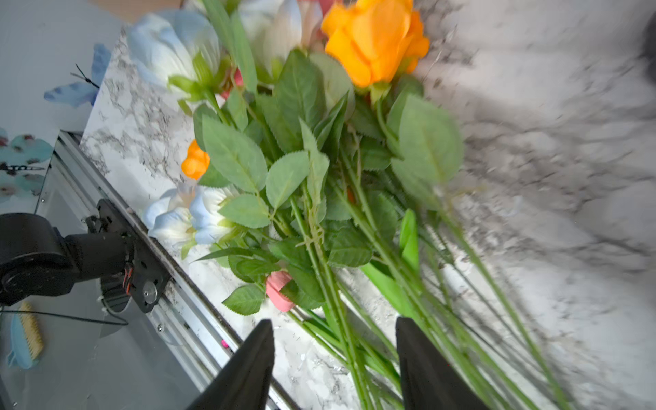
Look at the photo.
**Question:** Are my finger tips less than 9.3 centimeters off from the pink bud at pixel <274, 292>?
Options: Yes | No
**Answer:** No

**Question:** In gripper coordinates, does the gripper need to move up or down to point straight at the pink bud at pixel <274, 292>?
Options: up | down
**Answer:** down

